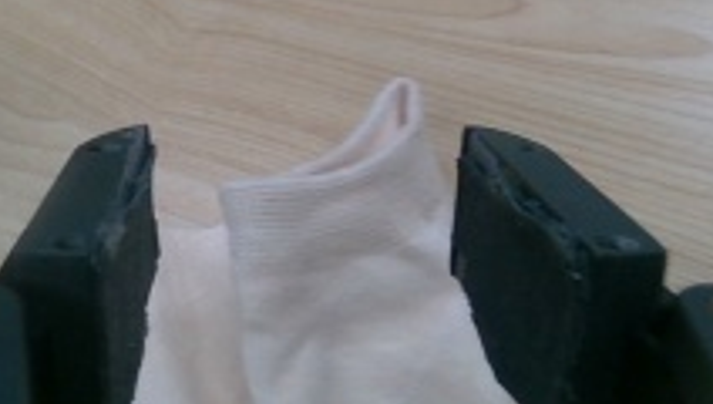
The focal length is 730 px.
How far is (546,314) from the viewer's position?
8.0 cm

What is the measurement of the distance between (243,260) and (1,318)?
0.106 meters

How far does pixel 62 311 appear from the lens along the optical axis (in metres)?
0.070

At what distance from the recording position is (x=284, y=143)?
0.197 m

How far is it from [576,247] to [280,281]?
101 millimetres

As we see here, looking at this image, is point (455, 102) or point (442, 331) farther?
point (455, 102)

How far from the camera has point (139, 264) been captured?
0.281 ft

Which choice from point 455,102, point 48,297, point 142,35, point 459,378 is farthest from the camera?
point 142,35

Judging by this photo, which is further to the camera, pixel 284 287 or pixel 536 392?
pixel 284 287

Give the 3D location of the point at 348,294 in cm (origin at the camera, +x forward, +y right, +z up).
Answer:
(16.7, -0.2, -2.0)

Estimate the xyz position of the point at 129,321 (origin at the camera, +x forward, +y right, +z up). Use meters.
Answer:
(0.081, -0.026, -0.014)

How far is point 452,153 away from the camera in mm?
190

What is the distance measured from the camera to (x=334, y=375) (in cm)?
16.0

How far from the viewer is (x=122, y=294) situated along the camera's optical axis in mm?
78

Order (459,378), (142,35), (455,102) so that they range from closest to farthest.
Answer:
(459,378) → (455,102) → (142,35)

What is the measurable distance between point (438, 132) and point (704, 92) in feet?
0.216

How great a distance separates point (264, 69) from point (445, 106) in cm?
5.4

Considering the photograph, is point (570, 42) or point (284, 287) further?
point (570, 42)

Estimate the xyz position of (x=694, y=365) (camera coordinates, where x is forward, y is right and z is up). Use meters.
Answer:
(0.068, 0.028, -0.014)

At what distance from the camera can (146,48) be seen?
0.730ft

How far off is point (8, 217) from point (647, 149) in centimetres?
16.6

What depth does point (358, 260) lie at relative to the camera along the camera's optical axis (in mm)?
171
